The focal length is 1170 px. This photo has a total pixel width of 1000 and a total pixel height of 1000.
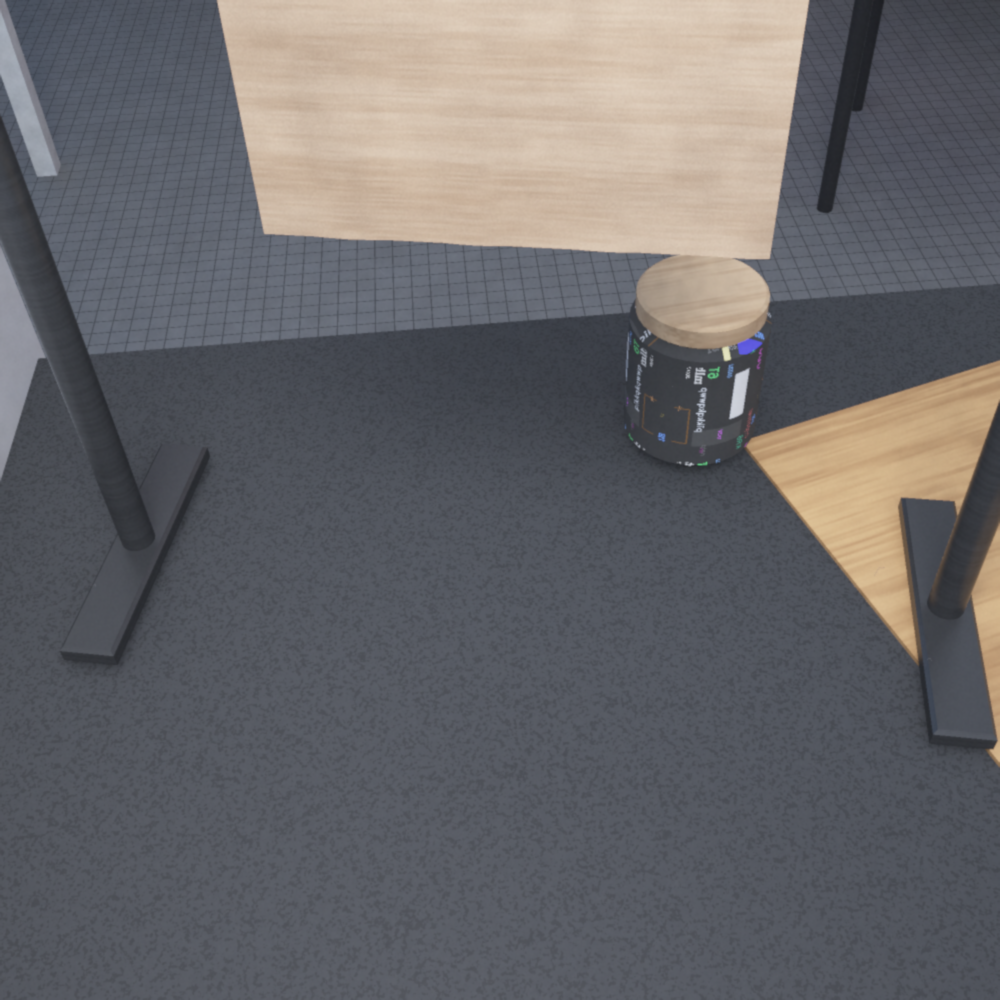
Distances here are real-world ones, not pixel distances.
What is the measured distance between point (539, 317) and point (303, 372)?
1133 mm

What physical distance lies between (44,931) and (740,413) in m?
0.451

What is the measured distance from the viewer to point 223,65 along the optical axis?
254.7 cm

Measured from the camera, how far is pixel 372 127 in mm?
445

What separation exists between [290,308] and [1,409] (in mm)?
1216

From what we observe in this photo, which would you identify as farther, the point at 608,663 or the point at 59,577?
the point at 59,577

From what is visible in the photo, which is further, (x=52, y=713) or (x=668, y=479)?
(x=668, y=479)

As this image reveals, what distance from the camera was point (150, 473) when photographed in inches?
27.77

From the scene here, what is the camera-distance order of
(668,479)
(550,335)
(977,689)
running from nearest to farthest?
1. (977,689)
2. (668,479)
3. (550,335)

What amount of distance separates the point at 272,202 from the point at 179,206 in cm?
180.3

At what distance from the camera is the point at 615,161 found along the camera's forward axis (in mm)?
440

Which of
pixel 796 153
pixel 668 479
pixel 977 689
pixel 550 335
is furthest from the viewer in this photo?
pixel 796 153

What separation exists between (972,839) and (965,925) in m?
0.043

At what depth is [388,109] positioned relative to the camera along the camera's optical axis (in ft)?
1.440

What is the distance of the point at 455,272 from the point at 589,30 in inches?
62.68

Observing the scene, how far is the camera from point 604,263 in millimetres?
1983

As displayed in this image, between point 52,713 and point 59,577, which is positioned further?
point 59,577

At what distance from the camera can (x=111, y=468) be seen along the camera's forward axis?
0.616m

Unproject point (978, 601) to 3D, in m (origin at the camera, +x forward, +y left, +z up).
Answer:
(0.631, -0.258, -0.055)

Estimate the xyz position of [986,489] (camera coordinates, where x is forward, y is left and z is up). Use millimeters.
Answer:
(541, -225, 5)

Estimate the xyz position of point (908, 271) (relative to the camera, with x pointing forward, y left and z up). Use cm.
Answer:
(193.7, -67.7, 37.9)

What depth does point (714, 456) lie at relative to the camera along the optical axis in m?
0.699

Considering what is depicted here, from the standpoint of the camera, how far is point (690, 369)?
65.0 centimetres
